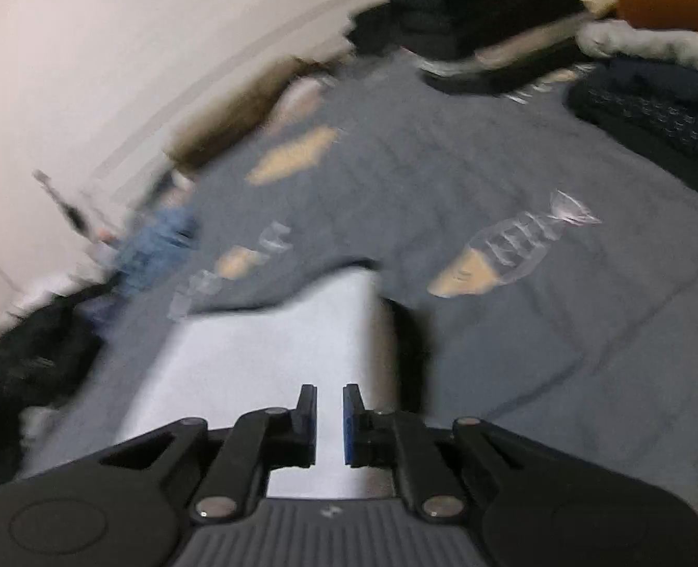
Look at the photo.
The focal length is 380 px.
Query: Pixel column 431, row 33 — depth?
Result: 52.8 cm
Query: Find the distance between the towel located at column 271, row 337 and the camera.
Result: 25.8 cm
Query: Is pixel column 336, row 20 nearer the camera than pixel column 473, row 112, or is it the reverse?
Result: Pixel column 473, row 112
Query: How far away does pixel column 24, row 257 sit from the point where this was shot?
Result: 175.8 cm
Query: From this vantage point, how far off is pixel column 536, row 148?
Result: 34.1 cm
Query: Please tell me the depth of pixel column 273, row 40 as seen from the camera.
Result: 139.8 cm
